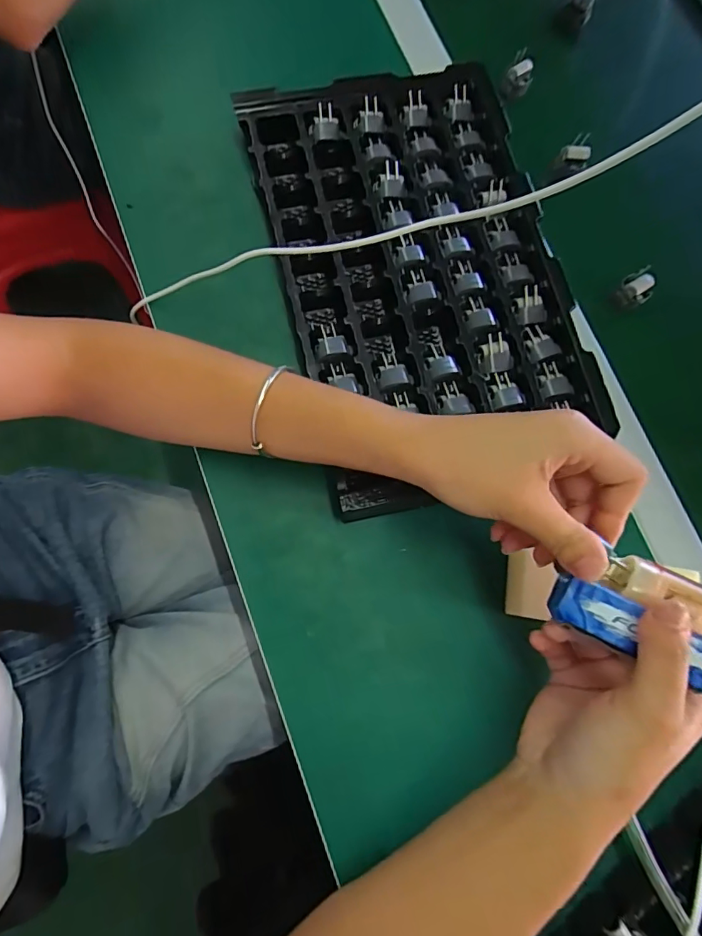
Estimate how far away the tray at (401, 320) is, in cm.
36.4
